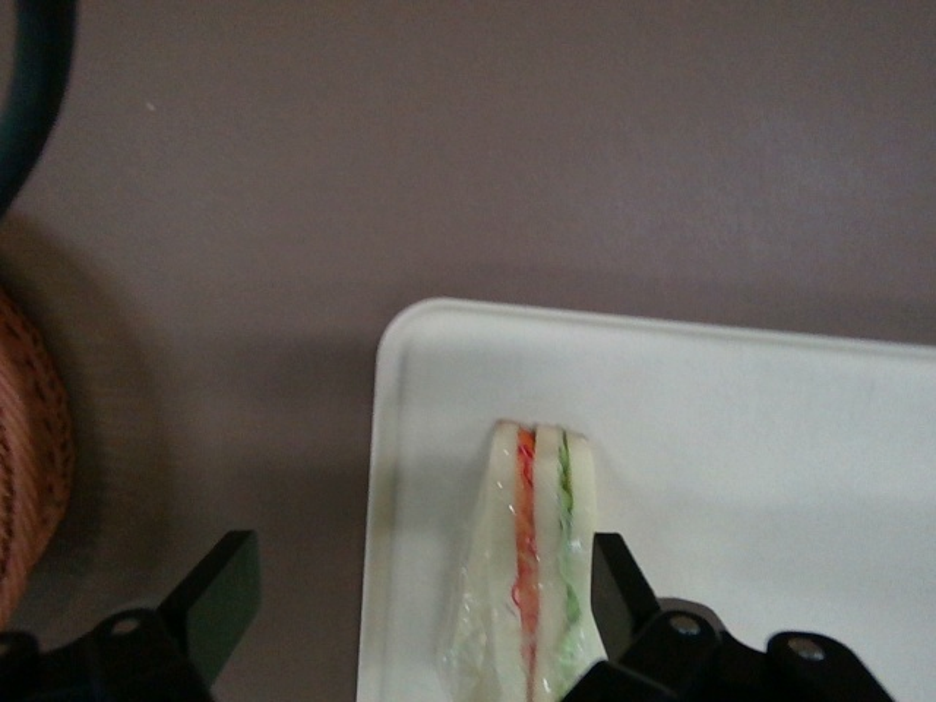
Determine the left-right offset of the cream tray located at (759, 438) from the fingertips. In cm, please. Right: 14.9 cm
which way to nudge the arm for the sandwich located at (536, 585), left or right Right
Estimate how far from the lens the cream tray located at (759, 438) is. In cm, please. 26.8 cm
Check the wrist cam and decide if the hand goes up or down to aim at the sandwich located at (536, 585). Down
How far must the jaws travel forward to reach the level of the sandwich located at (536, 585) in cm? 9.9 cm
